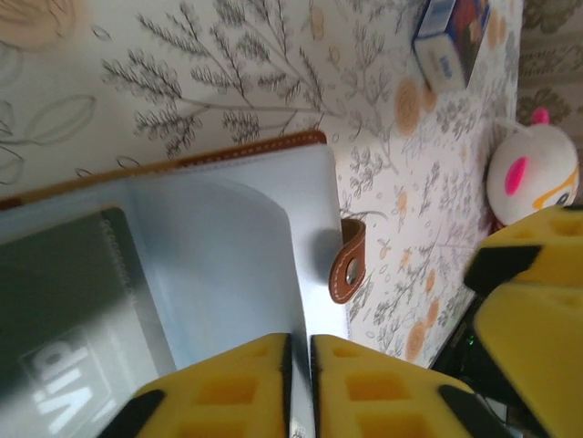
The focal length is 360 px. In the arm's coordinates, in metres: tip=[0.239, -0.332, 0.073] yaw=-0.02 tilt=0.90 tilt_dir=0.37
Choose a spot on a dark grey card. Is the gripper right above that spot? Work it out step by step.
Dark grey card: at (84, 342)
Where the gripper would land: (231, 319)
Gap right in the picture: about -0.036 m
Gap up in the picture: about -0.002 m
Picture right, in the arm's axes = (cos(yaw), sin(yaw)) = (cos(-0.02), sin(-0.02)) = (1.000, -0.020)
Picture up, in the arm's axes = (-sin(yaw), cos(yaw)) = (0.020, 1.000)
Move = gap right * picture right + gap up * picture up = -0.036 * (1.000, -0.020) + (-0.002) * (0.020, 1.000) = (-0.036, -0.001) m
New position = tip + move = (0.239, -0.332) + (-0.036, -0.001) = (0.203, -0.333) m
Length of the move = sqrt((-0.036)^2 + (-0.001)^2) = 0.036 m
Lined up (within 0.02 m)? 0.036 >= 0.02, so no
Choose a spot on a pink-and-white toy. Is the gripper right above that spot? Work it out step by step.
Pink-and-white toy: at (533, 172)
Where the gripper would land: (231, 319)
Gap right in the picture: about 0.365 m
Gap up in the picture: about 0.037 m
Picture right, in the arm's axes = (cos(yaw), sin(yaw)) = (cos(-0.02), sin(-0.02)) = (1.000, -0.020)
Picture up, in the arm's axes = (-sin(yaw), cos(yaw)) = (0.020, 1.000)
Move = gap right * picture right + gap up * picture up = 0.365 * (1.000, -0.020) + 0.037 * (0.020, 1.000) = (0.366, 0.030) m
New position = tip + move = (0.239, -0.332) + (0.366, 0.030) = (0.605, -0.302) m
Length of the move = sqrt(0.366^2 + 0.030^2) = 0.367 m
Lined up (within 0.02 m)? 0.367 >= 0.02, so no
